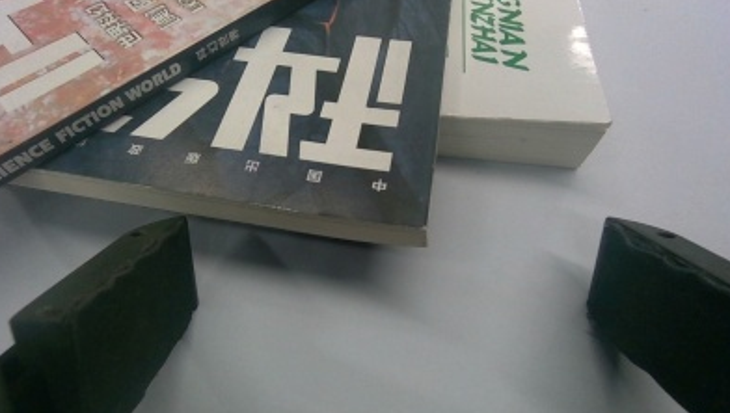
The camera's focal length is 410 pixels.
what depth is pixel (196, 307) at
About 9.3 cm
How far away does pixel (654, 97) sit from the point where this was shot?
About 13.1 cm
How distant is pixel (673, 313) from pixel (654, 97)?
About 9.4 cm
what depth is pixel (202, 287) at
About 9.8 cm
I want to know how far pixel (352, 121) is from the camera.
About 9.1 cm
